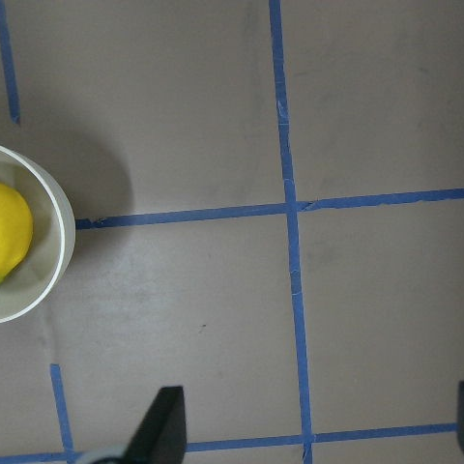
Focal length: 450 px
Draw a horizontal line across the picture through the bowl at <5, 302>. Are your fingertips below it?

yes

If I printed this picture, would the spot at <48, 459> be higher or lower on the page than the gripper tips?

lower

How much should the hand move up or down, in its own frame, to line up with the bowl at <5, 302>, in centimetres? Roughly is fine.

down 3 cm

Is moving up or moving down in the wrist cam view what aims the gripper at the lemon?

up

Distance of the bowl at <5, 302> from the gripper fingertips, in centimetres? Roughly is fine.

approx. 35 cm

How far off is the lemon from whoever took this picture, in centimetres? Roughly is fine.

approx. 37 cm

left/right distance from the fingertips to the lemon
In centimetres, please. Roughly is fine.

left 25 cm

